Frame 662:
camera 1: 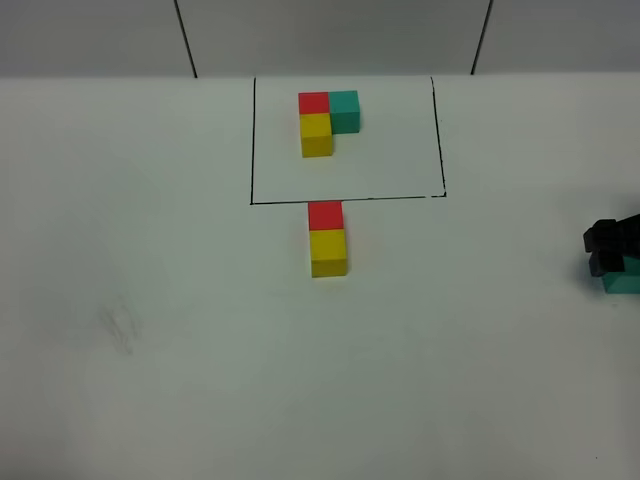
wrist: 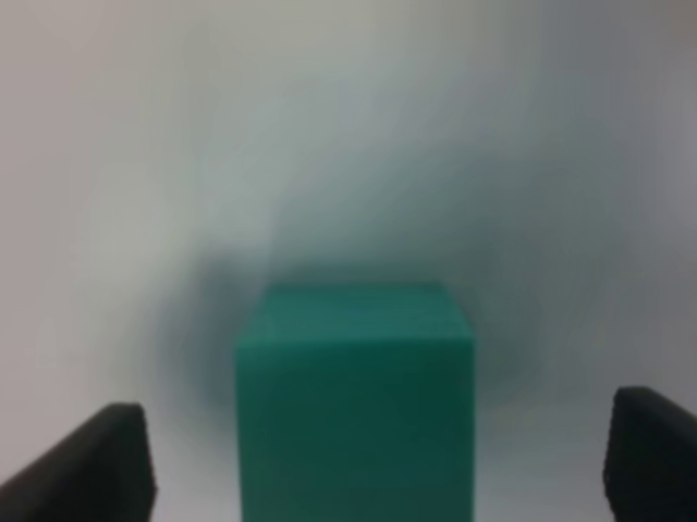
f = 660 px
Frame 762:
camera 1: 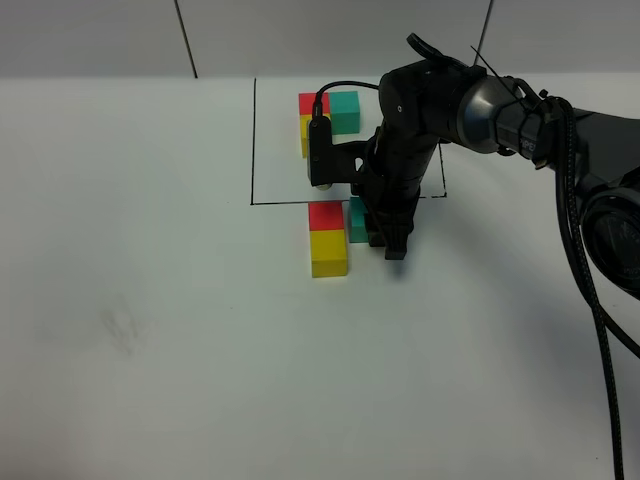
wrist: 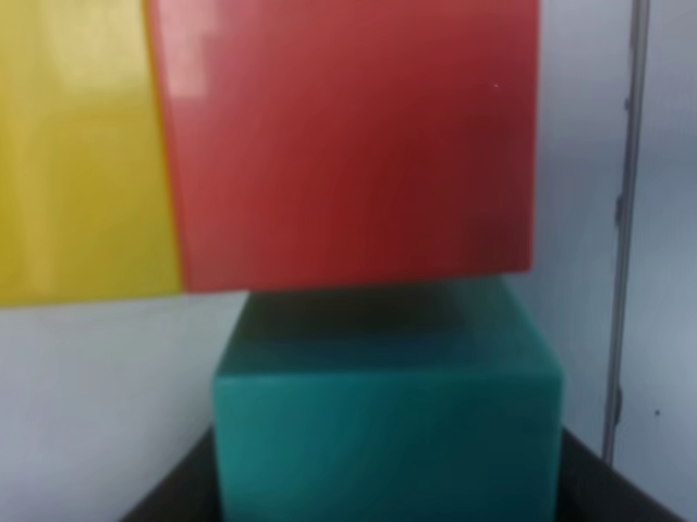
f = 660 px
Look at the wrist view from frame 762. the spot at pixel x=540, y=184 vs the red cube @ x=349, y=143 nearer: The red cube @ x=349, y=143
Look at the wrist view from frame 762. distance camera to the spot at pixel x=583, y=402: 12.1 cm
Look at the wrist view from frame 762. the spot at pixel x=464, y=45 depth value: 6.9 cm
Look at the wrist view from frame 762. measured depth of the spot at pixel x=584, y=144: 10.9 cm
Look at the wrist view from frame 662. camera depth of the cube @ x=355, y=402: 10.9 cm
